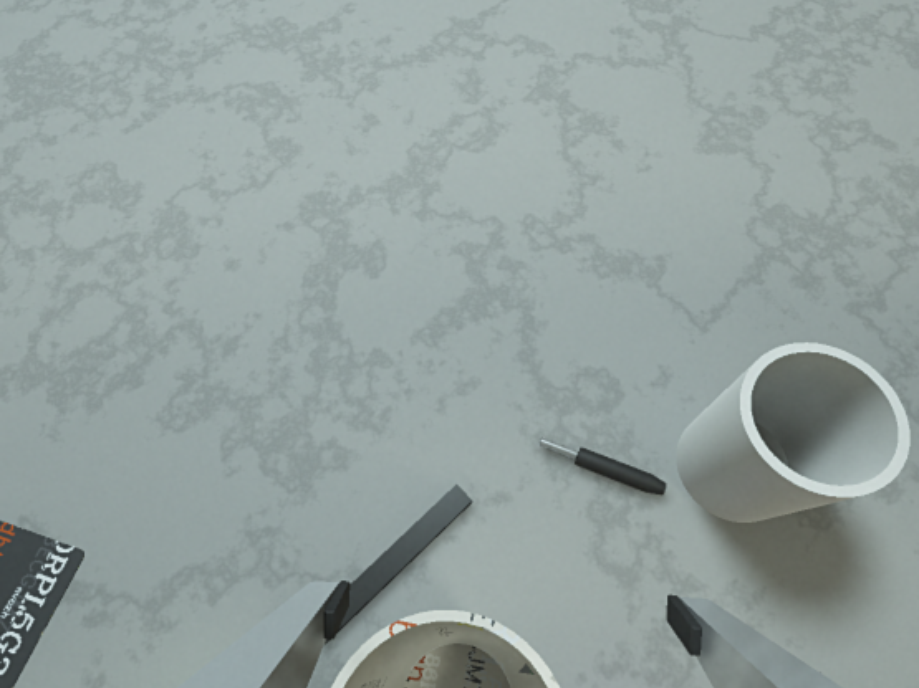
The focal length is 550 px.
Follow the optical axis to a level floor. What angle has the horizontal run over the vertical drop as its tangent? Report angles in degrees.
about 26°

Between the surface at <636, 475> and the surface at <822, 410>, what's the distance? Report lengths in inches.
about 3.0 in

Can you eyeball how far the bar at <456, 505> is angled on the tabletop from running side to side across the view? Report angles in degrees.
about 43°

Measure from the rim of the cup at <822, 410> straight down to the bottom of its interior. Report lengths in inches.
about 2.7 in

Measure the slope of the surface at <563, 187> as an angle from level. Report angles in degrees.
about 0°

